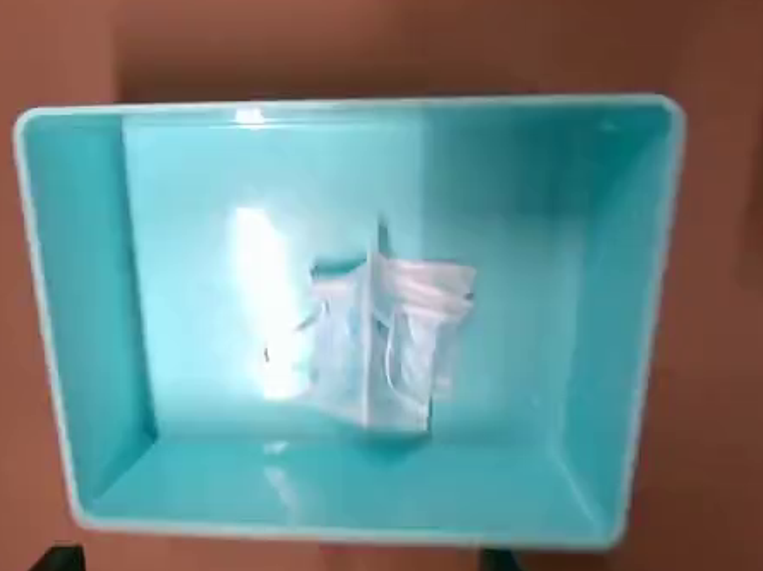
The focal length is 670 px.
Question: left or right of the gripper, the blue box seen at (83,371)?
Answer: left

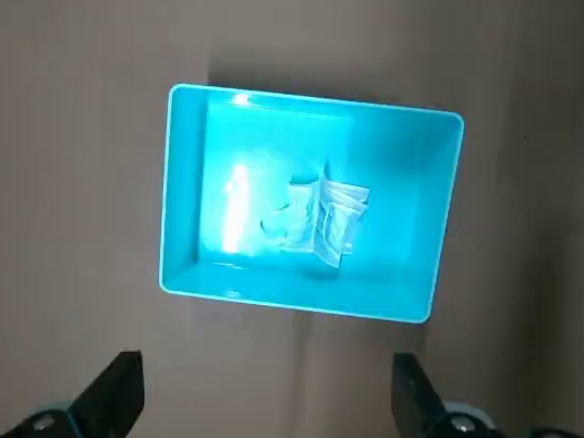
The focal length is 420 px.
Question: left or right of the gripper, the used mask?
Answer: right

